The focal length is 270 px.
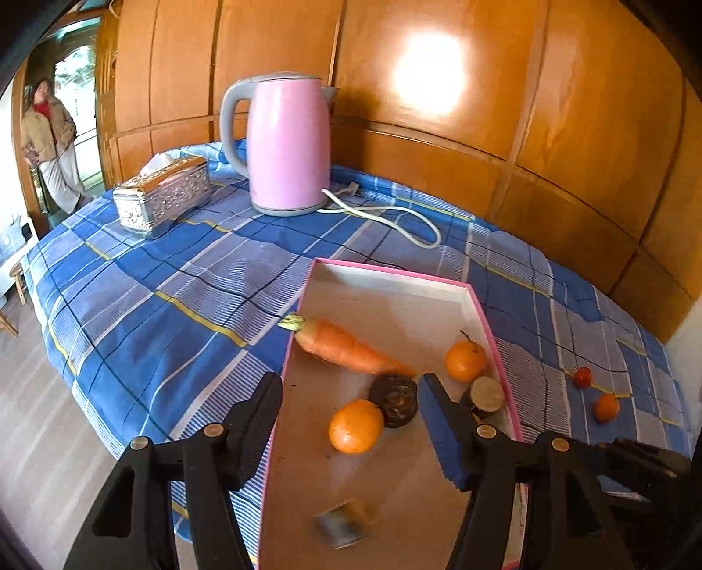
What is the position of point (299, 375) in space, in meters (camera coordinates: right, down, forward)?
(-0.041, 0.059, 0.217)

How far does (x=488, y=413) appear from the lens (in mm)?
189

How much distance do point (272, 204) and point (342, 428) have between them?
37.7 cm

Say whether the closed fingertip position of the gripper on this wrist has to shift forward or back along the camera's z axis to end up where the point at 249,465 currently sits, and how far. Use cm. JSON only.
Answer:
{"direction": "back", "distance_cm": 6.2}

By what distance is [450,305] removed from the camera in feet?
1.009

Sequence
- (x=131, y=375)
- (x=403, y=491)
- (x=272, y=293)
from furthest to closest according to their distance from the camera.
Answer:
(x=272, y=293)
(x=131, y=375)
(x=403, y=491)

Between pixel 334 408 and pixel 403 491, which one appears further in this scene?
pixel 334 408

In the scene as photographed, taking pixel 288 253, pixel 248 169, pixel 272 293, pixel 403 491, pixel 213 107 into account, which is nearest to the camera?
pixel 403 491

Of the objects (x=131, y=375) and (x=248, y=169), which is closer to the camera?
(x=131, y=375)

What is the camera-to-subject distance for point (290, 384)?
8.28 inches

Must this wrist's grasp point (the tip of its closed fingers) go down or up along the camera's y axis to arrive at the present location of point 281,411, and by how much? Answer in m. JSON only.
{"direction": "down", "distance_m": 0.047}

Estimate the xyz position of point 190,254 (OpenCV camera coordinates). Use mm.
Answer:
(-227, -73, 333)

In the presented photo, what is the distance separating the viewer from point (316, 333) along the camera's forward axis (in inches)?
8.02

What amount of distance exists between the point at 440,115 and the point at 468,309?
1.274ft

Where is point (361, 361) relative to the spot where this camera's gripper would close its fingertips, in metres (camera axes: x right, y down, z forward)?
(0.010, 0.010, 0.080)

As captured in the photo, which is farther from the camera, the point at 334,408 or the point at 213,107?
the point at 213,107

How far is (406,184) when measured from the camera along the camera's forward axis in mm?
518

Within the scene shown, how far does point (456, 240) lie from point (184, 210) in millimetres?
493

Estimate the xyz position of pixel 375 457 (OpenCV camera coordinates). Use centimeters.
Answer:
(2.0, 11.2, 17.7)

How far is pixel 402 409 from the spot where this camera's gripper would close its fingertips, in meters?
0.080

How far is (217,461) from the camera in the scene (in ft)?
0.203

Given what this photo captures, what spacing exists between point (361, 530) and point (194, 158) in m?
0.583

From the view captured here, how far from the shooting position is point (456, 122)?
399mm

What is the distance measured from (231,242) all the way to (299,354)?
0.754 feet

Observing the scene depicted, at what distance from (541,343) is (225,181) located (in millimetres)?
700

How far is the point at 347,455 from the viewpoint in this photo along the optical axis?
6.88 inches

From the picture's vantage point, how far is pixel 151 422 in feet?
0.523
